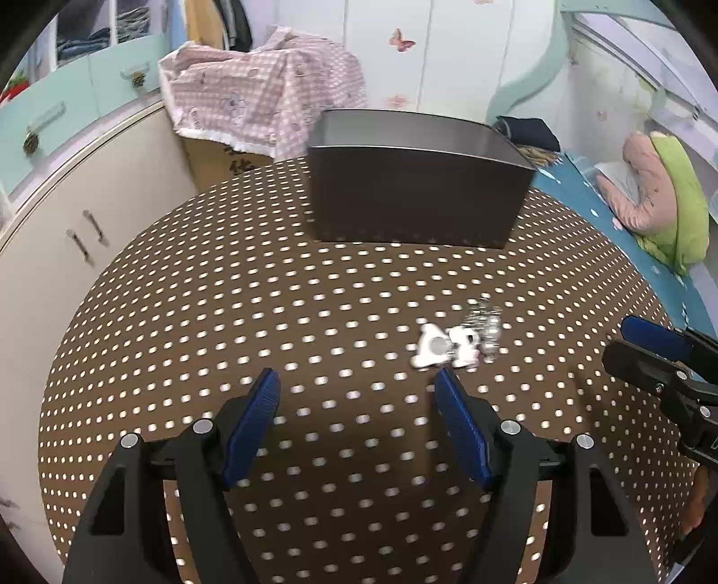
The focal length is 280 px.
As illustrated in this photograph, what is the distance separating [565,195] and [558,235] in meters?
1.010

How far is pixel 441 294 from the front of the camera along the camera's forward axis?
16.0 centimetres

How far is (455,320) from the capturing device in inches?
5.85

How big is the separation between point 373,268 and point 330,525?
5.60 inches

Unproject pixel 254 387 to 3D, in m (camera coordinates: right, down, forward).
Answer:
(-0.040, 0.033, 0.097)

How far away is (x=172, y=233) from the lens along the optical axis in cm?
19.5

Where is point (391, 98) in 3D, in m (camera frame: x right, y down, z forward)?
(0.162, -1.057, 1.164)

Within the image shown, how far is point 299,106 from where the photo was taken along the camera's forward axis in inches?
24.17

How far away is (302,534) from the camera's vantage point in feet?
0.270

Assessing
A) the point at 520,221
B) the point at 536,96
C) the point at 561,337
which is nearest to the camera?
the point at 561,337

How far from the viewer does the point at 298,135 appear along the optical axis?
0.645m

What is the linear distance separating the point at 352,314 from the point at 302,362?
0.124ft

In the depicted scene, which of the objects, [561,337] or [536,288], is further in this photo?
[536,288]

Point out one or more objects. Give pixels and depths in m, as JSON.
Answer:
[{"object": "dark open box", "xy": [418, 180], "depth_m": 0.147}, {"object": "brown polka-dot table", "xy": [269, 292], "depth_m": 0.158}]

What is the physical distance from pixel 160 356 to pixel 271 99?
0.738 metres

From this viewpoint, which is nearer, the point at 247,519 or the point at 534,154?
the point at 247,519

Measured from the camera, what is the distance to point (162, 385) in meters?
0.118

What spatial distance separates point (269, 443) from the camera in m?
0.107
